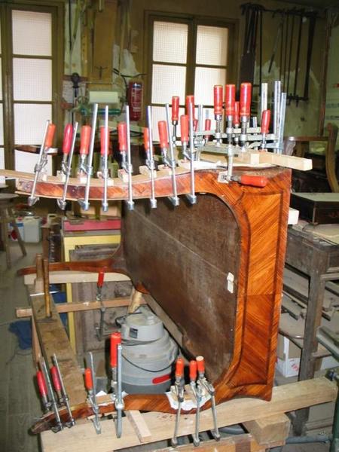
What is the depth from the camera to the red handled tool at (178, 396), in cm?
115.9
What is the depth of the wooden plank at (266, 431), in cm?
122.2
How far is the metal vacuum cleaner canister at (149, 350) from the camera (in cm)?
194.0
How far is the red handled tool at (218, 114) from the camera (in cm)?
135.2
